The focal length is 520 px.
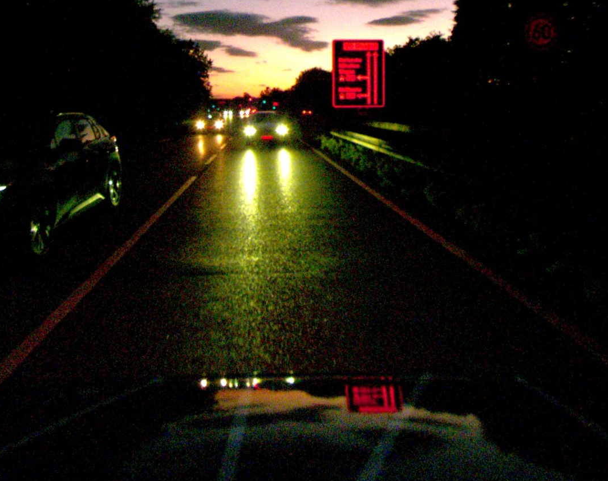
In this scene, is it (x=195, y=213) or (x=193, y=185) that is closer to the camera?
(x=195, y=213)

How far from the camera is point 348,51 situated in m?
23.9

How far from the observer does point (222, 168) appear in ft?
47.8

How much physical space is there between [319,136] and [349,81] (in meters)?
3.66

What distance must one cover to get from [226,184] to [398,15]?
1658 centimetres

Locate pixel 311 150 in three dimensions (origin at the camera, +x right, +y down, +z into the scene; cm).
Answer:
(23, -336, 1972)

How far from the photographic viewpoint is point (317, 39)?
2385 centimetres

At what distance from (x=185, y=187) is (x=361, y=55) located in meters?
15.9

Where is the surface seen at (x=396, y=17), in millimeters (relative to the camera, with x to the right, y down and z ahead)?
(4309, -10222, 23200)

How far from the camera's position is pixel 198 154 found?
18.9 meters

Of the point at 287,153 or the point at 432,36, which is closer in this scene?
the point at 287,153

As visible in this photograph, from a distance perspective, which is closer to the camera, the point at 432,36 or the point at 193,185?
the point at 193,185

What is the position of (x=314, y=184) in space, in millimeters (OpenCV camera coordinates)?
(196, -1196, 11495)

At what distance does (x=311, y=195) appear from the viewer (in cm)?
1009

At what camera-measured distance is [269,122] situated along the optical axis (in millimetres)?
23406

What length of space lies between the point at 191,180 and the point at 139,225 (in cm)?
483

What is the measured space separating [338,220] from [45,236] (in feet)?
13.5

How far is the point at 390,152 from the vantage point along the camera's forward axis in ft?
39.8

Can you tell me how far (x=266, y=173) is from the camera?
43.5 ft

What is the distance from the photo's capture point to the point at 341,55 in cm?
2392

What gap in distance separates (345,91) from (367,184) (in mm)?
14301

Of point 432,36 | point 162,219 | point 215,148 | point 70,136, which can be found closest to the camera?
point 70,136

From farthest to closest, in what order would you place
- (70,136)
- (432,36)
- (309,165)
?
1. (432,36)
2. (309,165)
3. (70,136)
